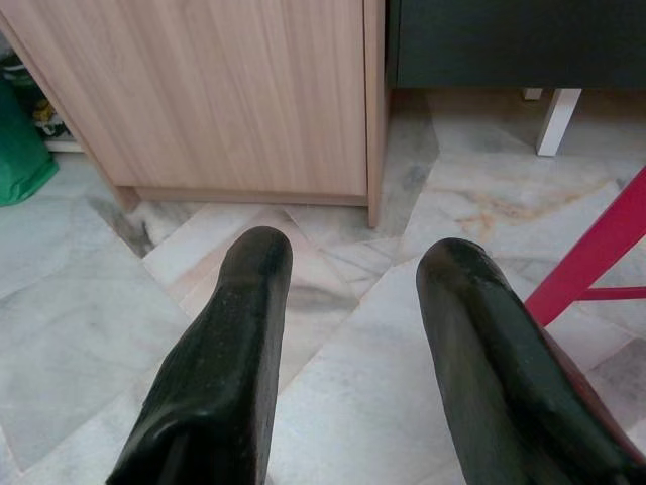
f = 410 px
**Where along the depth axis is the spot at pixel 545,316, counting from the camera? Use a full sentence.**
The distance between the lens and the spot at pixel 545,316 is 54.1 cm.

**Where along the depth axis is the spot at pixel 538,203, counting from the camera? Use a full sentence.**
The distance between the lens and the spot at pixel 538,203 is 86.7 cm.

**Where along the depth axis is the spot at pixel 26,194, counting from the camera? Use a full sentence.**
The distance between the lens and the spot at pixel 26,194 is 102.6 cm.

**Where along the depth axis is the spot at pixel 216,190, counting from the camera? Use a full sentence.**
The distance between the lens and the spot at pixel 216,190 is 85.2 cm.

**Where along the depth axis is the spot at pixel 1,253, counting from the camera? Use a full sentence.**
The distance between the lens and the spot at pixel 1,253 is 91.1 cm.

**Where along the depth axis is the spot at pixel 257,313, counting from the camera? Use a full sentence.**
The distance between the lens and the spot at pixel 257,313 is 6.8 cm.

